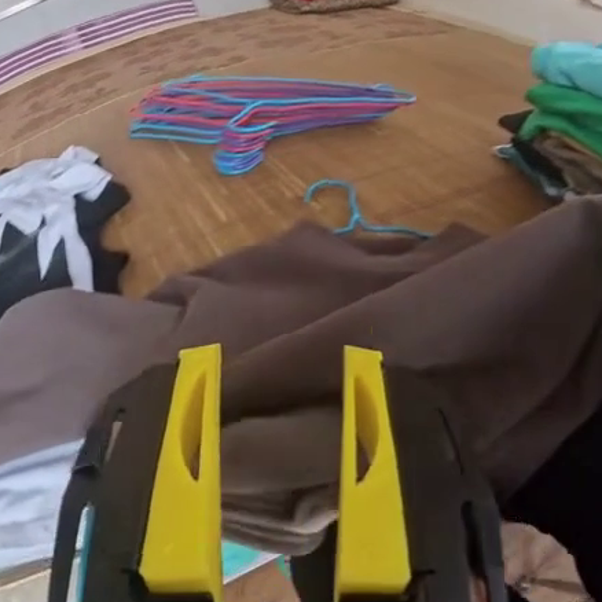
Q1. hey which is further back, the spot at (41,566) or the spot at (127,180)
[A] the spot at (127,180) [B] the spot at (41,566)
A1. [A] the spot at (127,180)

Q2. hey which is further back, the spot at (109,184) or the spot at (131,539)
[A] the spot at (109,184) [B] the spot at (131,539)
A2. [A] the spot at (109,184)

Q3. hey which is further back, the spot at (564,187) or the spot at (484,58)
[A] the spot at (564,187) [B] the spot at (484,58)
A3. [B] the spot at (484,58)

Q4. How far does the spot at (127,180) sit from the spot at (131,539)?
[A] 22cm [B] 33cm [C] 71cm [D] 48cm
A4. [C] 71cm

Q5. From where this photo was taken, how far away is the spot at (109,212)?
[A] 57cm [B] 184cm [C] 102cm [D] 332cm
A5. [A] 57cm

Q6. how far is it the spot at (484,58) to the spot at (564,187)
[A] 332cm [B] 177cm [C] 94cm
A6. [C] 94cm

